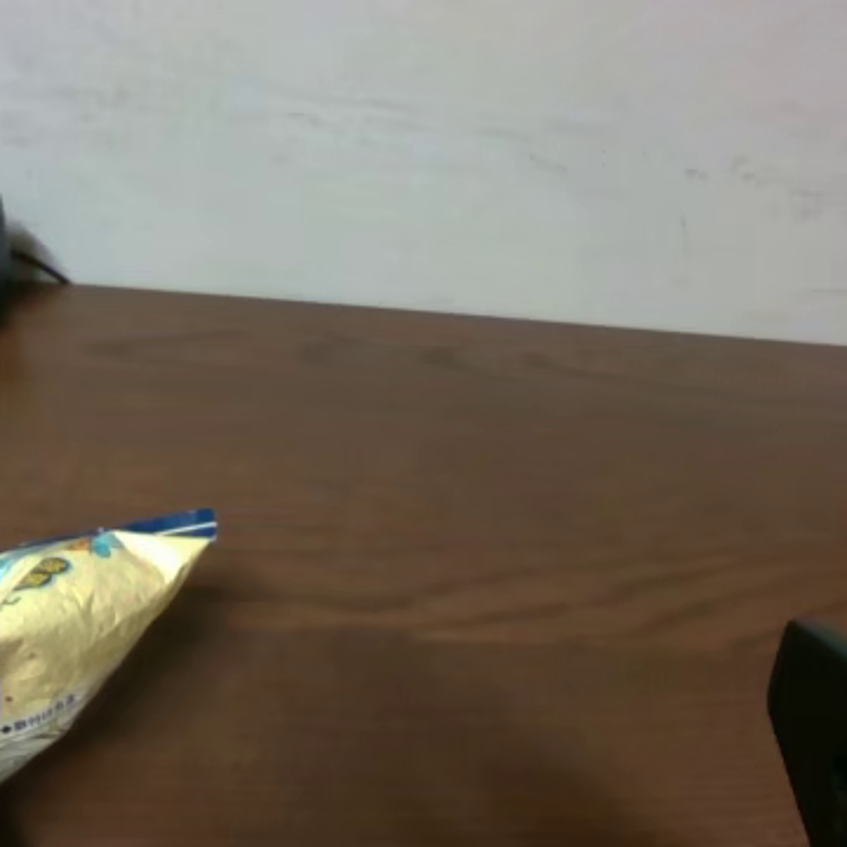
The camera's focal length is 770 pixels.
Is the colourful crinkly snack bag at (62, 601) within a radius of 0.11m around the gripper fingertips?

nope

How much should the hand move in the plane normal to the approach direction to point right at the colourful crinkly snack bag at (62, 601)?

left 0.091m, down 0.068m

